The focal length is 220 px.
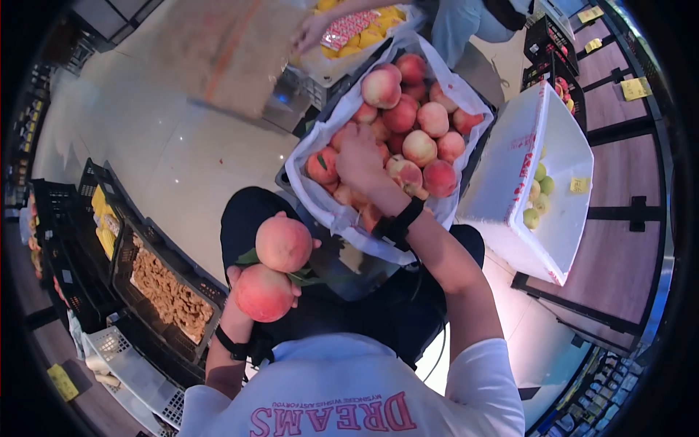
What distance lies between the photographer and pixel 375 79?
386 mm

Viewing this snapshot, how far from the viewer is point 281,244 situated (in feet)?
0.842

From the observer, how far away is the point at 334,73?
49.3 centimetres

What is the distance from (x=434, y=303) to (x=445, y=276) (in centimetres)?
18.0

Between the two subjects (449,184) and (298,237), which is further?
(449,184)

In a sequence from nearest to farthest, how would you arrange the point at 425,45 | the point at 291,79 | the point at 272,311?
the point at 272,311
the point at 425,45
the point at 291,79

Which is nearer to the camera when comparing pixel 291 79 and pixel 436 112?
pixel 436 112

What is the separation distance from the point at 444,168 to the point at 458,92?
189 mm

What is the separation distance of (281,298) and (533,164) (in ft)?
2.134

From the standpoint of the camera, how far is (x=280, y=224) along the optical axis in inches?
10.63

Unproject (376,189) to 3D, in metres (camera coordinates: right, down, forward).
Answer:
(0.042, -0.024, 0.321)

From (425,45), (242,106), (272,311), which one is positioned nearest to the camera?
(272,311)

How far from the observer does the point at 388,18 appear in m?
0.554

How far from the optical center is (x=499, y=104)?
76.4cm

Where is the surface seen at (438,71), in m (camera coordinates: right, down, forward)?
(0.205, -0.305, 0.407)

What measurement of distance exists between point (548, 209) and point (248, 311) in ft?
3.533

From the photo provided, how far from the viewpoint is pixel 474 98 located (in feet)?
1.420

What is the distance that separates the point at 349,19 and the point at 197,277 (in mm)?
994

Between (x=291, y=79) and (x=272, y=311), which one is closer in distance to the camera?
(x=272, y=311)

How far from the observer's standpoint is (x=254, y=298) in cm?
23.1

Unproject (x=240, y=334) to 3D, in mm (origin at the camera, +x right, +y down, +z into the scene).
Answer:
(-177, 211, 295)

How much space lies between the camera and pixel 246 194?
47.3cm

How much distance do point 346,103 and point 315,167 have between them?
0.139 metres
